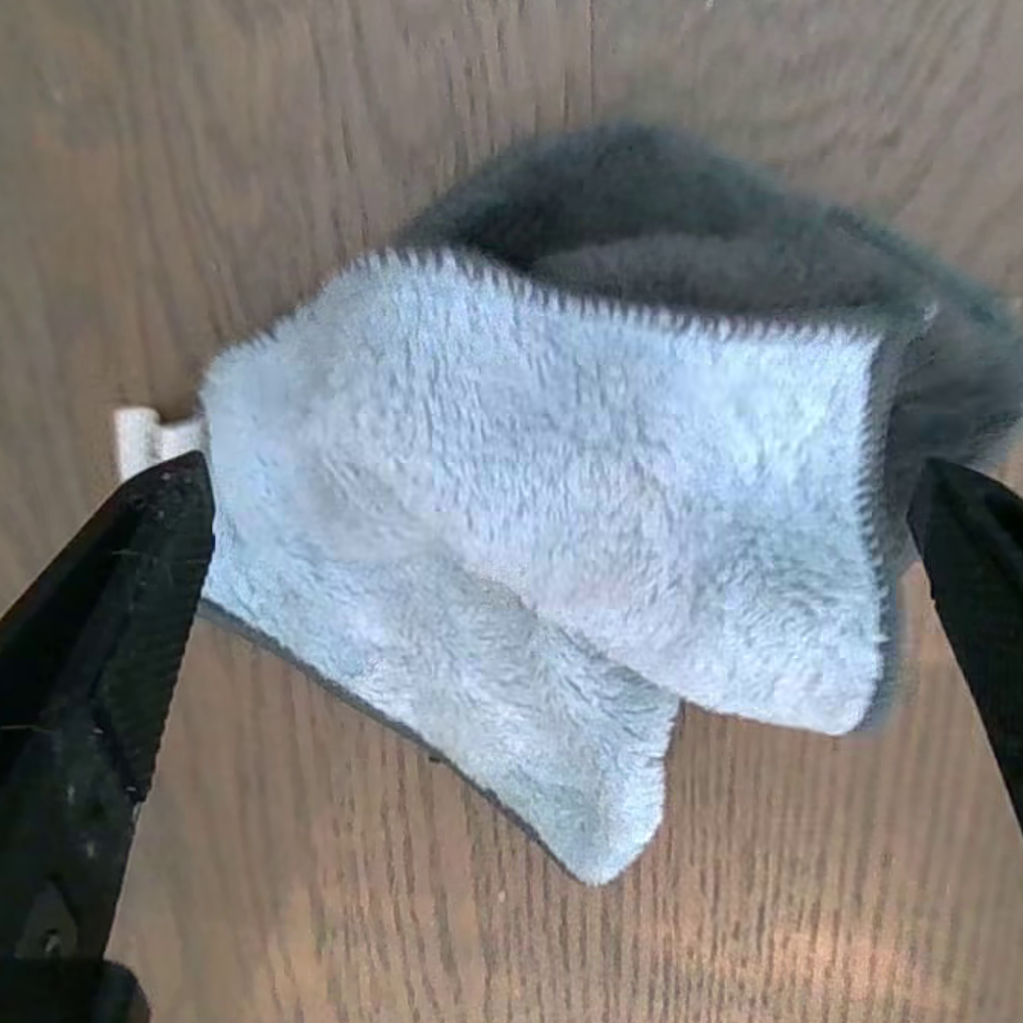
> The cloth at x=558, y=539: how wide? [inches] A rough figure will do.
6
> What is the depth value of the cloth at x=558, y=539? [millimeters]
159
